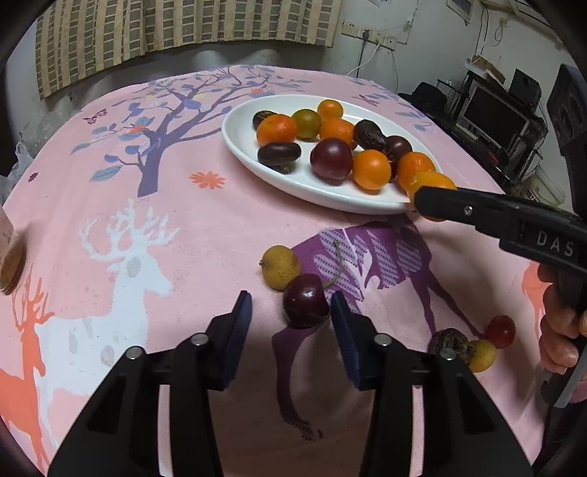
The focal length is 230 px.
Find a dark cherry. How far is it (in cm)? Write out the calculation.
Position in the image: (306, 300)
Edge pixels: (282, 307), (324, 295)
Apparent size = sqrt((324 - 282)**2 + (307 - 295)**2) = 44 px
True size ~ 2.3 cm
Distance = focal length * true size / apparent size = 230 * 2.3 / 44 = 12.0 cm
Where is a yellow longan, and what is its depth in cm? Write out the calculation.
Position in the image: (280, 267)
Edge pixels: (264, 280), (292, 252)
Apparent size = sqrt((292 - 264)**2 + (280 - 252)**2) = 40 px
True size ~ 2.4 cm
Distance = focal length * true size / apparent size = 230 * 2.4 / 40 = 13.8 cm
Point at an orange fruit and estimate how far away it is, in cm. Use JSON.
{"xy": [429, 184], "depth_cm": 12.4}
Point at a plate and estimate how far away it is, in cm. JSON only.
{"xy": [238, 128], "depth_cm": 22.3}
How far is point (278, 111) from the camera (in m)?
0.279
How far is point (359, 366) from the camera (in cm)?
6.8
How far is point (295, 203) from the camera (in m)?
0.184
